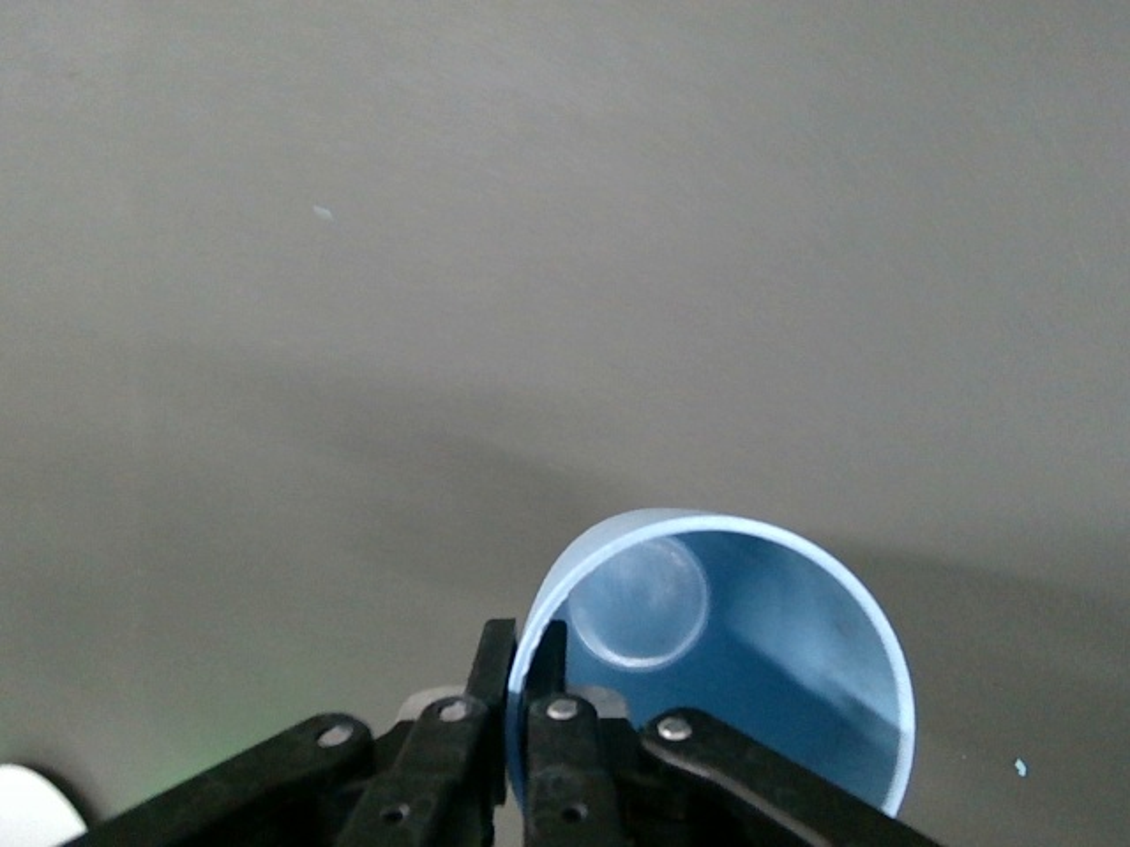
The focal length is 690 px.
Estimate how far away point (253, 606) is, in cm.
43.0
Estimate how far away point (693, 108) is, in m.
0.288
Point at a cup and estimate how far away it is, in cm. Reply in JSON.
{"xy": [715, 664], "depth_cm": 19.6}
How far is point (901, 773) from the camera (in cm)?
13.2
